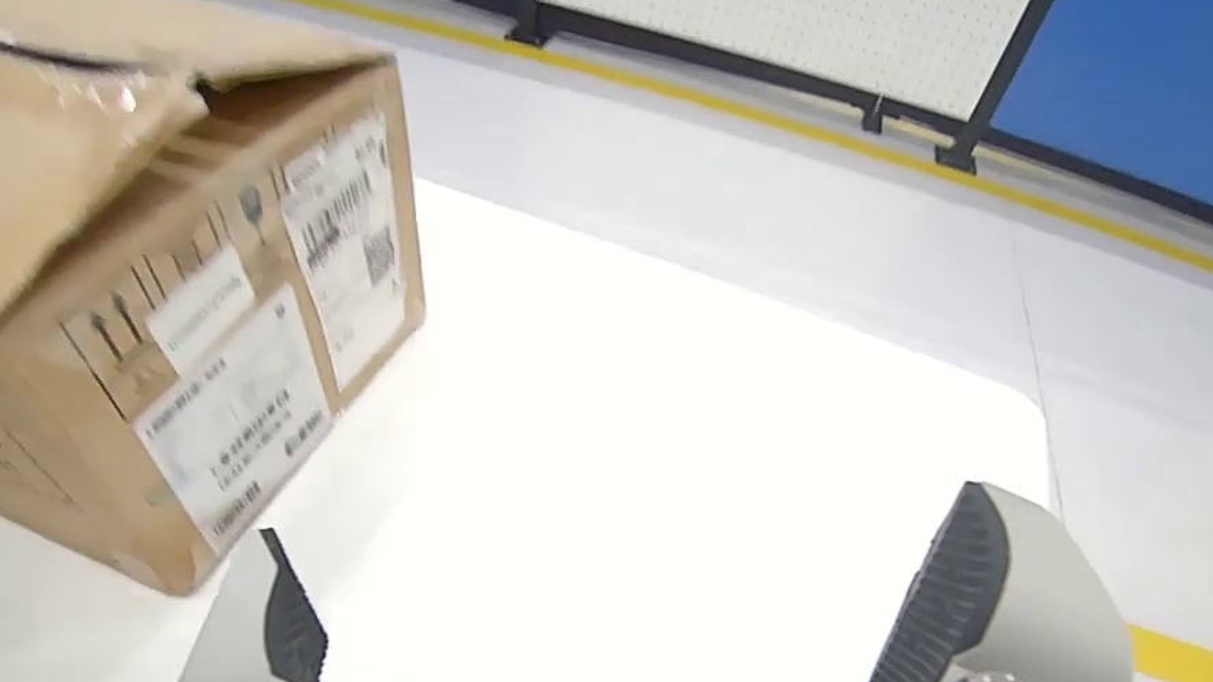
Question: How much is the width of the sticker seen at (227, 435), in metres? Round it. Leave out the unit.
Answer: 0.09

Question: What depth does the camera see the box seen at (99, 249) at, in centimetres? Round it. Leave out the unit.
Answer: 21

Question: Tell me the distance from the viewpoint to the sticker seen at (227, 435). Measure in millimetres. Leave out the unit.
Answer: 292

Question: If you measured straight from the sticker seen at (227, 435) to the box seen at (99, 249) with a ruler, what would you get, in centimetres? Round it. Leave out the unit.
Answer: 10

